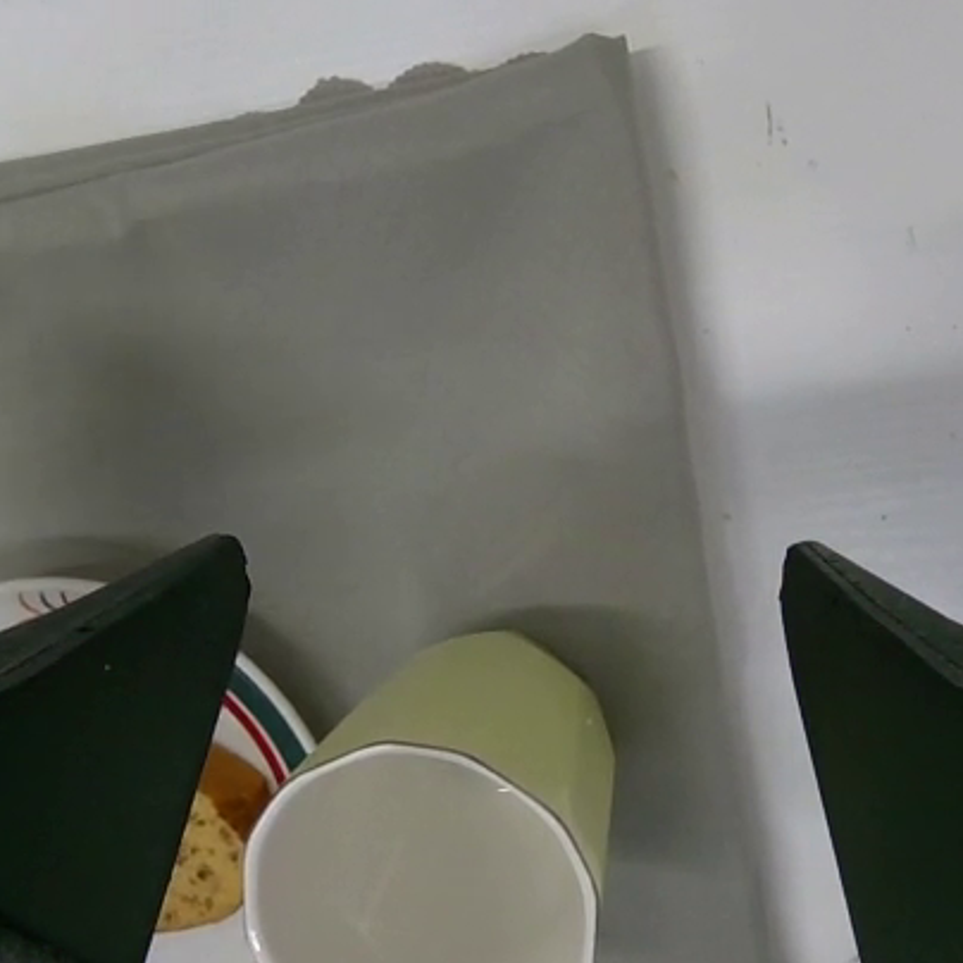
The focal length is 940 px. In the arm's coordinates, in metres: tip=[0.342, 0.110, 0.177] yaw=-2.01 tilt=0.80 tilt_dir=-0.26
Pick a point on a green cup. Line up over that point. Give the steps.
Green cup: pixel (425, 864)
Going straight down, the gripper lands at: (613, 461)
Gap right in the picture ≈ -0.031 m
Gap up in the picture ≈ -0.082 m
Picture right, in the arm's axes = (cos(yaw), sin(yaw)) = (cos(-2.01), sin(-2.01)) = (-0.425, -0.905)
Picture up, in the arm's axes = (-sin(yaw), cos(yaw)) = (0.905, -0.425)
Move = gap right · picture right + gap up · picture up = -0.031 · (-0.425, -0.905) + (-0.082) · (0.905, -0.425) = (-0.061, 0.063) m
New position = tip + move = (0.342, 0.110) + (-0.061, 0.063) = (0.281, 0.173) m
Length of the move = √((-0.061)² + 0.063²) = 0.088 m
Lined up before moving (within 0.02 m)? 0.088 ≥ 0.02, so no
